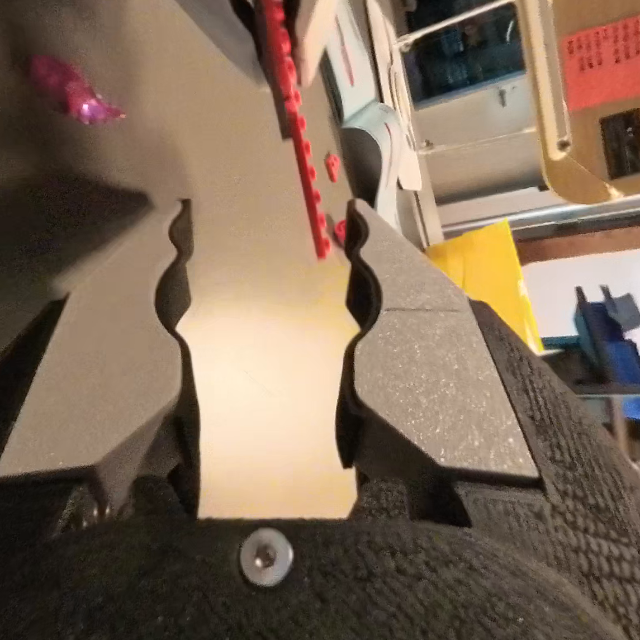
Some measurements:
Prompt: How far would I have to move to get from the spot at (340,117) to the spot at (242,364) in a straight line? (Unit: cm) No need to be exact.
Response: 22 centimetres

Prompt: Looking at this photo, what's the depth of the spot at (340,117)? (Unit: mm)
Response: 322 millimetres

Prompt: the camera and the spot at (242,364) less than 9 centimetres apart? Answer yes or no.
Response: no

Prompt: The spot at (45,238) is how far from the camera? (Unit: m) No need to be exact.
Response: 0.10 metres

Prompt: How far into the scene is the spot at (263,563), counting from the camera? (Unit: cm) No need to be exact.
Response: 6 centimetres

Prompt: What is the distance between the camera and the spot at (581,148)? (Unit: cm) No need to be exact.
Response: 50 centimetres

